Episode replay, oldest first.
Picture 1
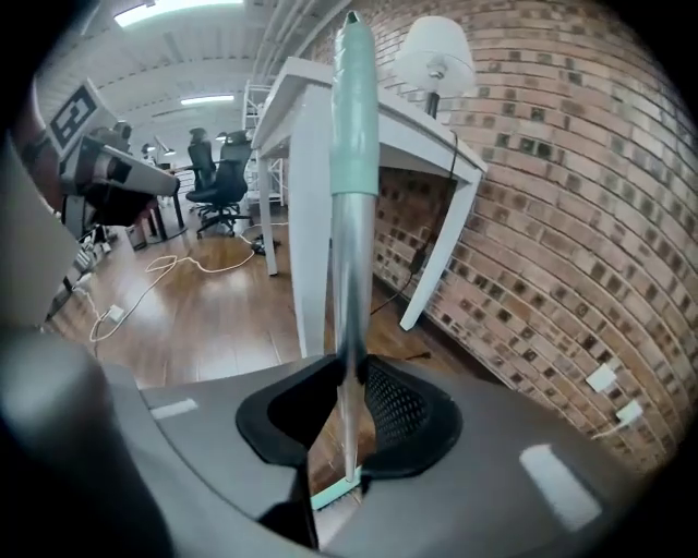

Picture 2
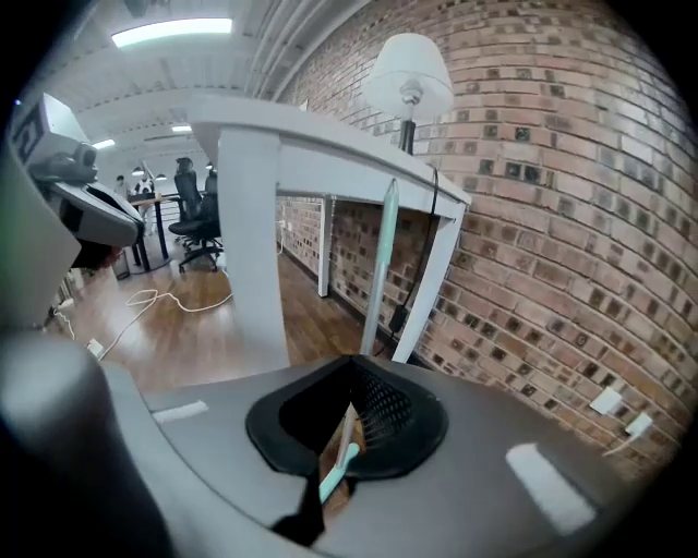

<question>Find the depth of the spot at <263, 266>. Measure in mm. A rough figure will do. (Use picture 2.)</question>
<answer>156</answer>
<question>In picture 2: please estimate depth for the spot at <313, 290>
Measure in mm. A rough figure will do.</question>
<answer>1300</answer>
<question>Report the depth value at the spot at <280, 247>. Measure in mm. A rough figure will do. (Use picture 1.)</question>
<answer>1351</answer>
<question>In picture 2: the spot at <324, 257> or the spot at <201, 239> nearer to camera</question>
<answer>spot at <324, 257></answer>
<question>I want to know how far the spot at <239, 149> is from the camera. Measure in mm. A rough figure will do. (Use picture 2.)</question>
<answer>99</answer>
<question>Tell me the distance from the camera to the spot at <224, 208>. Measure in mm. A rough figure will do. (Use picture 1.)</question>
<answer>1530</answer>
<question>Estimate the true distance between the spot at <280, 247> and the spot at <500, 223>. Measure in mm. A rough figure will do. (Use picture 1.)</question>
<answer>1444</answer>
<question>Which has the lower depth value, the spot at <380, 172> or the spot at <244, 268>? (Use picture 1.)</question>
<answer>spot at <380, 172></answer>
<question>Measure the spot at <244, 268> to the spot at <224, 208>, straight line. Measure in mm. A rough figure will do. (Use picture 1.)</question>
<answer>1110</answer>
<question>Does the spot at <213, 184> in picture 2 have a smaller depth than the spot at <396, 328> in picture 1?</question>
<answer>no</answer>
